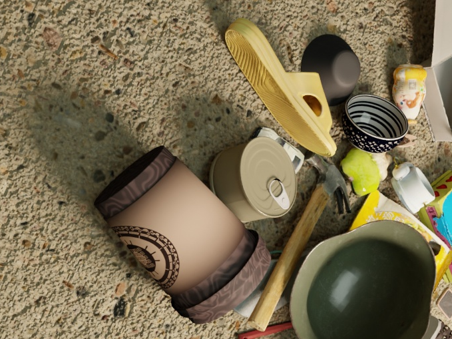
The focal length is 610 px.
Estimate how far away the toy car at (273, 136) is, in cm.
103.9
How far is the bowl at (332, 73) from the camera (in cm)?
106.7
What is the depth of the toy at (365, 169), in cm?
114.3
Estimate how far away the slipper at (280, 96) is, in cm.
99.5
